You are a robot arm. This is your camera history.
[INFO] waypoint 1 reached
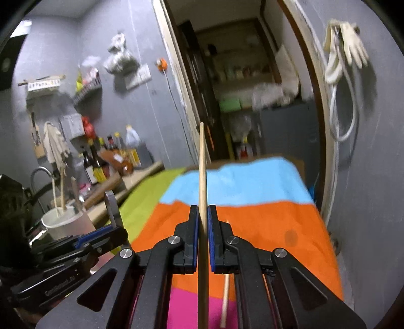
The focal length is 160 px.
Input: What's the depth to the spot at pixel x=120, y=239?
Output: ~133 millimetres
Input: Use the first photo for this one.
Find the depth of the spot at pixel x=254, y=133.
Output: ~1368 millimetres
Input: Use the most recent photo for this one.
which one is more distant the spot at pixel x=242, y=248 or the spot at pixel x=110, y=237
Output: the spot at pixel x=110, y=237
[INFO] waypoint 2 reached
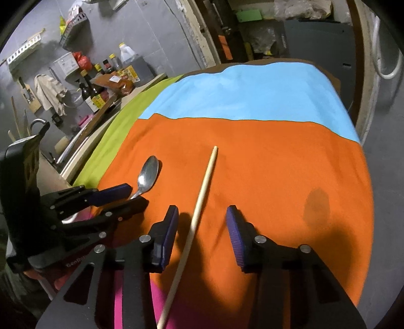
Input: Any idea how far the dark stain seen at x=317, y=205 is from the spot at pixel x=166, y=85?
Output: ~426 millimetres
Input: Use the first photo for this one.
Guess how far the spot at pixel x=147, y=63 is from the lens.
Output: ~652 millimetres
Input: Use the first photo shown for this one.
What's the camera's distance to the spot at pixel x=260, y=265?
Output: ~60 millimetres
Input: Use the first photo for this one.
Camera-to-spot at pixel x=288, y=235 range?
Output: ~194 millimetres
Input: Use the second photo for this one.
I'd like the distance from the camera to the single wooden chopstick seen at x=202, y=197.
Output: ~133 millimetres
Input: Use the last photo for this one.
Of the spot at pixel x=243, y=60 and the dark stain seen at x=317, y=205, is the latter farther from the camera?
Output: no
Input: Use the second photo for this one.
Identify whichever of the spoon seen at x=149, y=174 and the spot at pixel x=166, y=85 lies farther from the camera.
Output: the spot at pixel x=166, y=85
